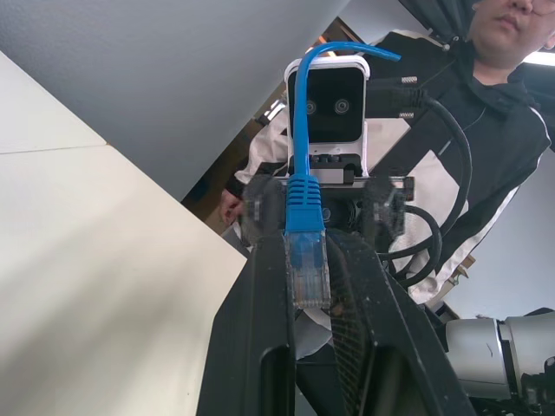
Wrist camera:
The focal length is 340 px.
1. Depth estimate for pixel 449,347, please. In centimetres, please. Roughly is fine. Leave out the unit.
29
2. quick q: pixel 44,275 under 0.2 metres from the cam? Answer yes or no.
no
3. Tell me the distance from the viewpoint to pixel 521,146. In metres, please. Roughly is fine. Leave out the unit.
0.77
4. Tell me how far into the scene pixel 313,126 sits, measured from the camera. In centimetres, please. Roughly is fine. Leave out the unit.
20
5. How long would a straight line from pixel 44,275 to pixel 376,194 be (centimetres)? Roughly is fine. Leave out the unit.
30
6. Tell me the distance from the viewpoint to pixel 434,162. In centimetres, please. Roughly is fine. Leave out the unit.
76
